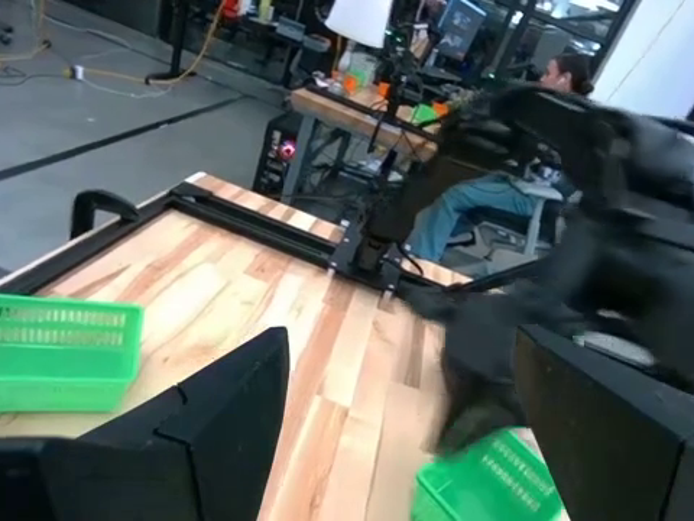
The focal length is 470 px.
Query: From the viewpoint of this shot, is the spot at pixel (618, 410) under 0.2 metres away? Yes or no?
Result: yes
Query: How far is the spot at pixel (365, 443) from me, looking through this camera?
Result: about 53.7 centimetres
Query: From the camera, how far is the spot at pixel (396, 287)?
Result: about 84.5 centimetres
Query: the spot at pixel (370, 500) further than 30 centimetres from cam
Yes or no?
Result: yes
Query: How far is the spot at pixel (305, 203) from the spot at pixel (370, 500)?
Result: about 253.3 centimetres
